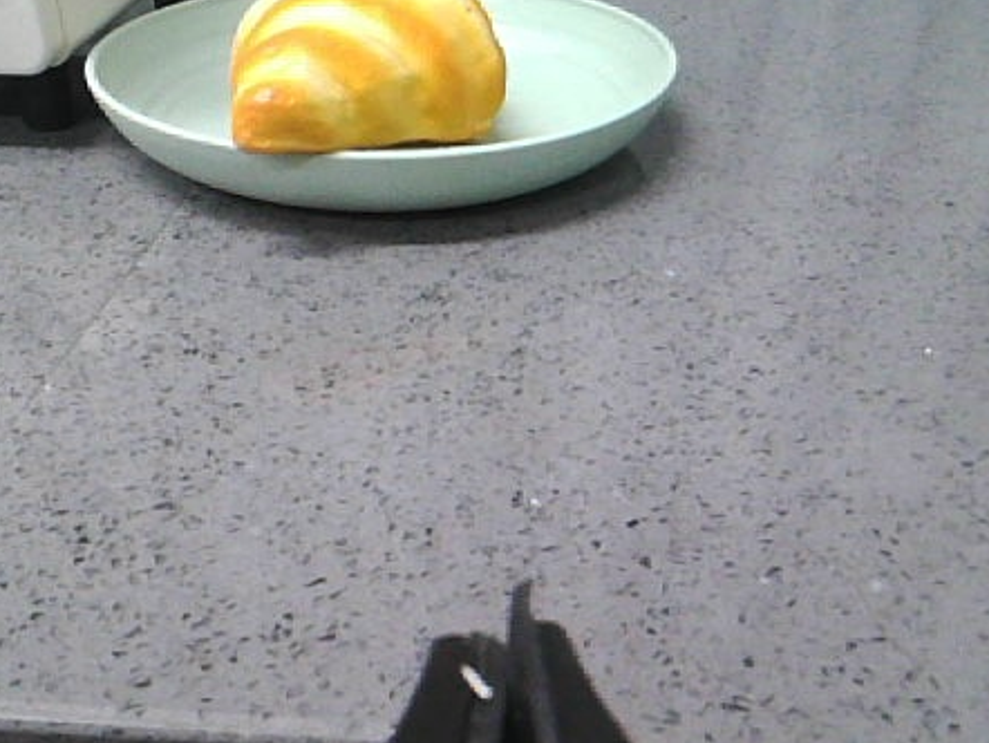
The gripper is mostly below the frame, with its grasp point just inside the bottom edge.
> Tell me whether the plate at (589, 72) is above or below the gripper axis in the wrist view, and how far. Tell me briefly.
Around 0.046 m up, I think.
